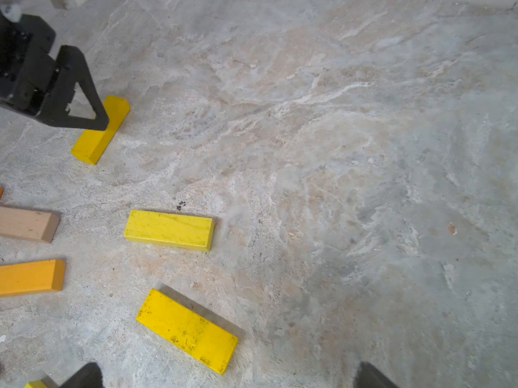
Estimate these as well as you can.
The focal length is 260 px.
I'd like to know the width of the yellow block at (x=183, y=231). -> Roughly 31mm
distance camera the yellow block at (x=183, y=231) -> Roughly 261mm
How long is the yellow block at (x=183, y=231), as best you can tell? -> Roughly 93mm
